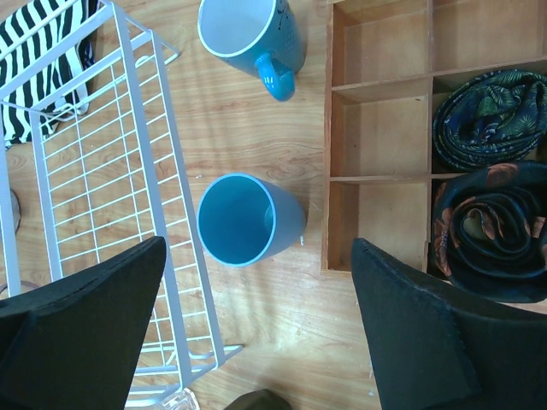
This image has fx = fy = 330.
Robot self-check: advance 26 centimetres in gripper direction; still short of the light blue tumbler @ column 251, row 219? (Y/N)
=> N.
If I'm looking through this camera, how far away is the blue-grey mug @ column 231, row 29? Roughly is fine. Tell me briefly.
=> Looks like 32 centimetres.
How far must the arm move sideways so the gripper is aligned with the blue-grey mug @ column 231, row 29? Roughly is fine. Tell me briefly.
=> It's 3 centimetres left.
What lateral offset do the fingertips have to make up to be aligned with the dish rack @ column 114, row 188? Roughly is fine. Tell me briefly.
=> Maybe 23 centimetres left.
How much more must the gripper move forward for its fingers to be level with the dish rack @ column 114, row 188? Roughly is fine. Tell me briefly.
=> 26 centimetres more.
